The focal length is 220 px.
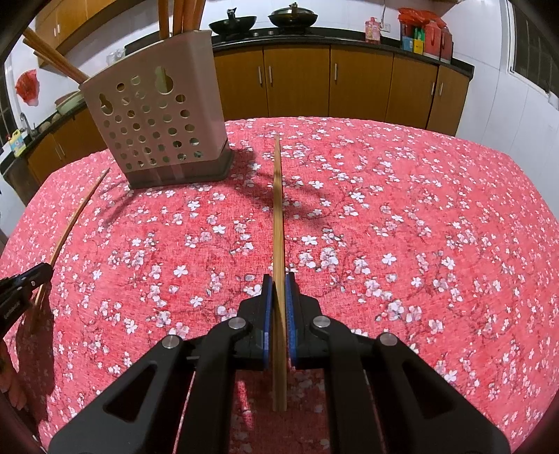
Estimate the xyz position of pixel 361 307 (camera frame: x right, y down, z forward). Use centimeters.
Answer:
(4.9, 4.8, 11.7)

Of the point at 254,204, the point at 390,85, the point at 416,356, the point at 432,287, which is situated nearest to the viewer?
the point at 416,356

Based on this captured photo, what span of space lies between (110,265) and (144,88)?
151 millimetres

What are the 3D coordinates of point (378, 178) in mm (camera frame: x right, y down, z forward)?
(99, -48, 196)

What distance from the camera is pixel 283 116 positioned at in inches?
48.46

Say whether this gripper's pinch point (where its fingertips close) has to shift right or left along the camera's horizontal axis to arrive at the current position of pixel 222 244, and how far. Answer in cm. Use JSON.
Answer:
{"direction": "left", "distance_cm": 4.2}

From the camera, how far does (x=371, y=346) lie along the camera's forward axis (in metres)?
0.068

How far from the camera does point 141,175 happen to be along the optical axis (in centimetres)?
19.8

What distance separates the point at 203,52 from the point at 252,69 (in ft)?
3.742

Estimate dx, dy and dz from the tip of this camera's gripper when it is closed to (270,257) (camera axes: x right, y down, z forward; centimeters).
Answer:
(-0.7, -1.6, 1.6)

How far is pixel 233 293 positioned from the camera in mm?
128

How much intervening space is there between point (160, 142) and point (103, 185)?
0.151m

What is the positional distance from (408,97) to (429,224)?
1.465 metres

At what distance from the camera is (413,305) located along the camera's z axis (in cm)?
11.2

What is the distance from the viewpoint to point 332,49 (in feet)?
2.902

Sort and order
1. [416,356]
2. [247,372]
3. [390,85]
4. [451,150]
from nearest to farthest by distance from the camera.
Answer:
[416,356] → [247,372] → [451,150] → [390,85]

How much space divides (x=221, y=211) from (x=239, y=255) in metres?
0.048

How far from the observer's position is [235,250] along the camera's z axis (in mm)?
150

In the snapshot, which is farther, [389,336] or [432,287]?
[432,287]

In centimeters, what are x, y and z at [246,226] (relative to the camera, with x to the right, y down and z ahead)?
(-2.5, 0.0, 16.3)

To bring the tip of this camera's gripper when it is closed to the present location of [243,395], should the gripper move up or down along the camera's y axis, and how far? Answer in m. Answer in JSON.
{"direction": "down", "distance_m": 0.053}

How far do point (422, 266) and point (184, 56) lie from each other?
9.06 inches

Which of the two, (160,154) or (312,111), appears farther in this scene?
(312,111)

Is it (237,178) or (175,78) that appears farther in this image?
(237,178)

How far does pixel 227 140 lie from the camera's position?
215mm

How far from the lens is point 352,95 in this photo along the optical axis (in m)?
1.107

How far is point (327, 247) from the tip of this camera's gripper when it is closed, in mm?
43
